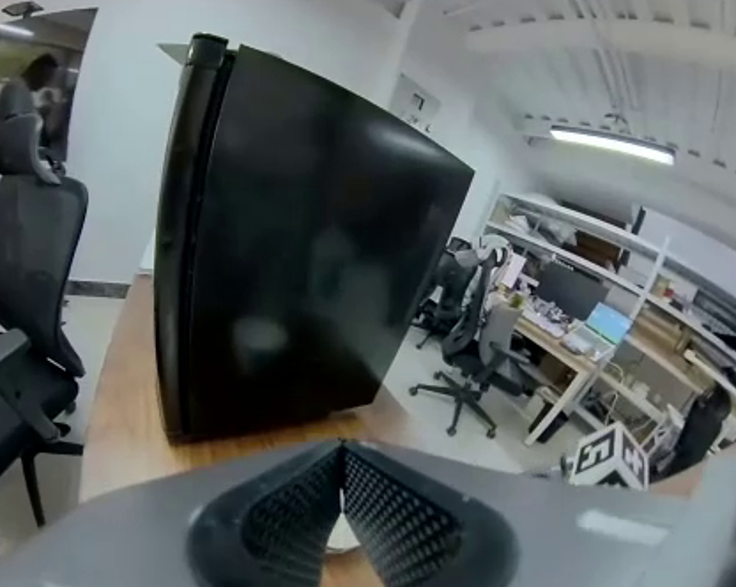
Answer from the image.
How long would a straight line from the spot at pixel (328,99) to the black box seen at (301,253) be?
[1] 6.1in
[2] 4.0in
1
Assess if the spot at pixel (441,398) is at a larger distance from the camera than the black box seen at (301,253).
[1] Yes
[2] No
1
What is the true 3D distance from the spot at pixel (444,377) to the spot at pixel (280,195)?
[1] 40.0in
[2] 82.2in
2
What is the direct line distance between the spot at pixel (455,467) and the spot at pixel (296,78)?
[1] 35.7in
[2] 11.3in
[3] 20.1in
2
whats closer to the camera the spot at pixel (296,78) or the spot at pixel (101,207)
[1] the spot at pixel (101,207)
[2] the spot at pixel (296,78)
2
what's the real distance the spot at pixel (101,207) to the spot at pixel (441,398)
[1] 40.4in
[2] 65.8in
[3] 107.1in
3
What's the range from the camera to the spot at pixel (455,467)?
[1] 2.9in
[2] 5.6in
1
